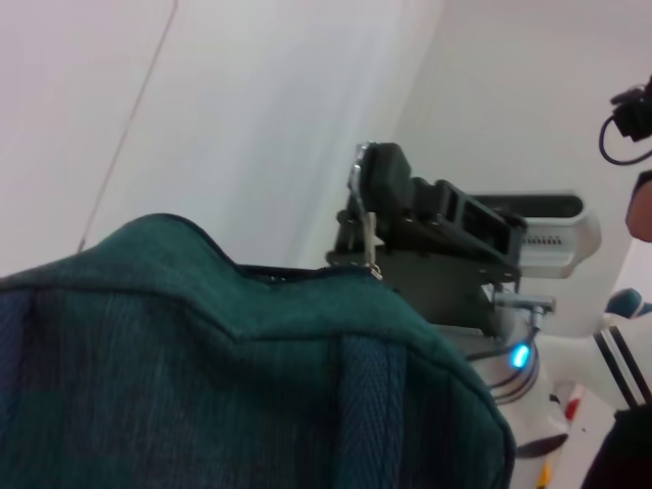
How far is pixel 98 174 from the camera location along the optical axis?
0.57 meters

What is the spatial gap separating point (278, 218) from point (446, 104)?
28.62 inches

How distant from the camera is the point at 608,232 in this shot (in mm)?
1505

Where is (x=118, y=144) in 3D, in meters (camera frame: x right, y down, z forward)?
(-0.188, -0.097, 0.584)

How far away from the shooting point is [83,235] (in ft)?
1.93

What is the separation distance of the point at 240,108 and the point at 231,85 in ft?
0.15

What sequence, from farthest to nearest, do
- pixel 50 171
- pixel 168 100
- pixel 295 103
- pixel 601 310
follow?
pixel 601 310 → pixel 295 103 → pixel 168 100 → pixel 50 171

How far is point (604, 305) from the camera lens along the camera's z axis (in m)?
1.50

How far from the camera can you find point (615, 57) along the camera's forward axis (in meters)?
1.52

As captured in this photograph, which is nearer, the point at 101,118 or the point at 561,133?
the point at 101,118

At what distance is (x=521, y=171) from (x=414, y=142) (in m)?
0.27

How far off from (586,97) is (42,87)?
138.0 centimetres

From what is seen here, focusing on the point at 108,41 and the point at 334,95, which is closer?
the point at 108,41

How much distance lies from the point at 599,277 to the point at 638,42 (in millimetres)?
577

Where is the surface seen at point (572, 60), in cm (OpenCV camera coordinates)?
(61.8, -45.8, 153.4)

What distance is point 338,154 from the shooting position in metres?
1.21

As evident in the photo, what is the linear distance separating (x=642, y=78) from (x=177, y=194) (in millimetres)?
1278

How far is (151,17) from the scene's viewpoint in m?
0.56

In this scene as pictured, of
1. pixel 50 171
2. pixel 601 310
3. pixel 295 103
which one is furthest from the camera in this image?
pixel 601 310

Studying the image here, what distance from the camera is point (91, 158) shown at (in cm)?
55.7

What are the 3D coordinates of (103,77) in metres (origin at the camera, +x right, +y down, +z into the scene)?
(-0.184, -0.144, 0.532)

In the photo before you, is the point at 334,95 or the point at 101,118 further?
the point at 334,95

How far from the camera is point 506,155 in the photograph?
5.066 feet
